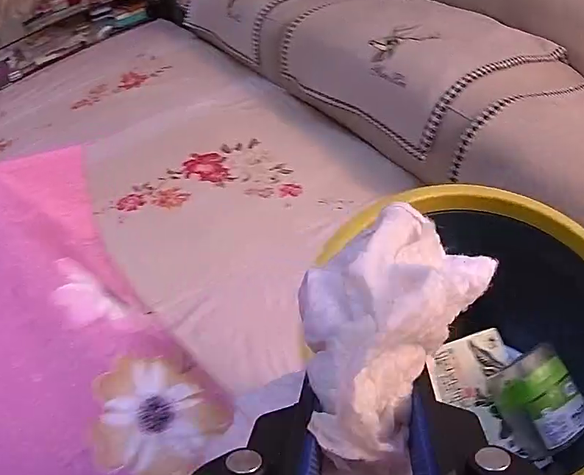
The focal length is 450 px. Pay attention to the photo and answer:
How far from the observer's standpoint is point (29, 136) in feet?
4.571

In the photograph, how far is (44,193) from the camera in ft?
0.950

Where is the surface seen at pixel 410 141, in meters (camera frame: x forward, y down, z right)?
(0.940, -0.210, 0.250)

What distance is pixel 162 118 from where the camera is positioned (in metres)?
1.355

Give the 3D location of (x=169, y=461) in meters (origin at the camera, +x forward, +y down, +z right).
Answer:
(0.161, 0.087, -0.052)

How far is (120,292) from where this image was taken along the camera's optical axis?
0.263m

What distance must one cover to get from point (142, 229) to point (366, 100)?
59.8 centimetres

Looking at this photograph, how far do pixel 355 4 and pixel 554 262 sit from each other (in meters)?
1.119

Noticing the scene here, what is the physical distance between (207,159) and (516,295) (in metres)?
0.963

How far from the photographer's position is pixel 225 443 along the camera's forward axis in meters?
0.158

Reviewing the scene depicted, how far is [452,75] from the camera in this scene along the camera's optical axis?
2.835 ft

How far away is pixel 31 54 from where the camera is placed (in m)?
1.833

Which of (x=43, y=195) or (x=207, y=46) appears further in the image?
(x=207, y=46)

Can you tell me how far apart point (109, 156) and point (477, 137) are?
985 mm

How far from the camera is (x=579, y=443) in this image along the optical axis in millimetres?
233

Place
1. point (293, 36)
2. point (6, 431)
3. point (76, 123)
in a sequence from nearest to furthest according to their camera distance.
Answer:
point (6, 431) < point (293, 36) < point (76, 123)

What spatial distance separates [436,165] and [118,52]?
1568 mm

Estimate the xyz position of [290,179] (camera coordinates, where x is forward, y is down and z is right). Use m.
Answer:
(1.093, -0.139, -0.006)

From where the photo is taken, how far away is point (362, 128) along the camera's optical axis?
3.603ft

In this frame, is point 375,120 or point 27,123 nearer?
point 375,120

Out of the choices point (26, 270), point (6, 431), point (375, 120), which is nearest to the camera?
point (6, 431)

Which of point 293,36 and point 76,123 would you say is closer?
point 293,36

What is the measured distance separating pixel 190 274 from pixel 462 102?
64.6 cm
